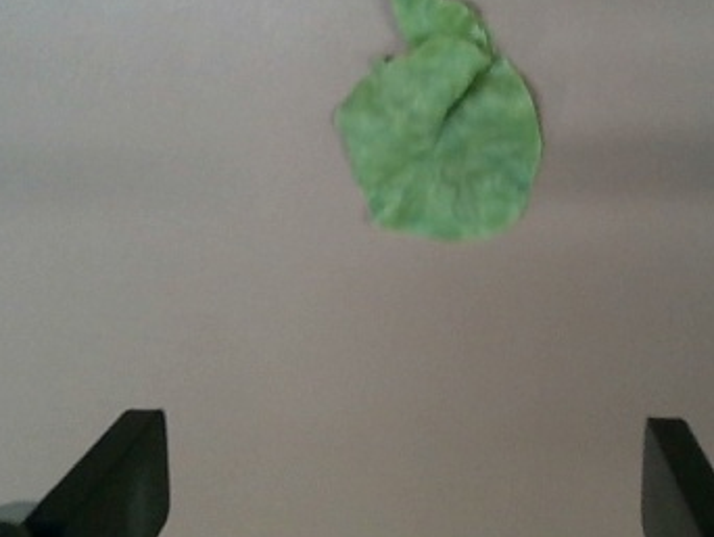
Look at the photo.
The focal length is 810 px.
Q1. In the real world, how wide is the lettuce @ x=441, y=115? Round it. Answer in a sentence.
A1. Width-wise, the lettuce @ x=441, y=115 comes in at 10 cm.

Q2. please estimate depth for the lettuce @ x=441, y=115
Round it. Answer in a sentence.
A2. The lettuce @ x=441, y=115 sits 41 cm from the camera.

